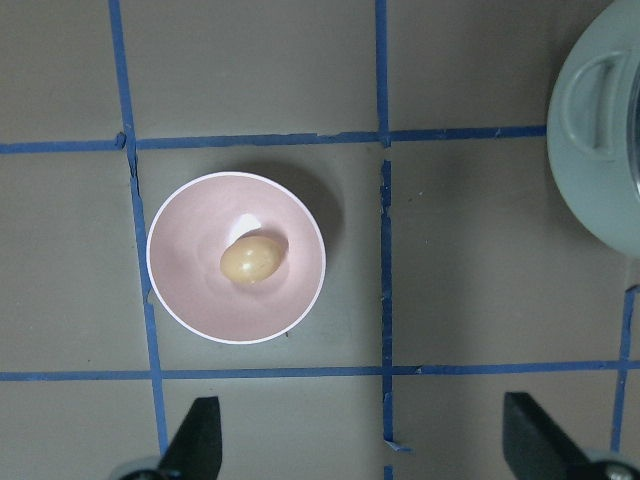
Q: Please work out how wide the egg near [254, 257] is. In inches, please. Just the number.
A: 2.0
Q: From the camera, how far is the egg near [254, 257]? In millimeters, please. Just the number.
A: 417
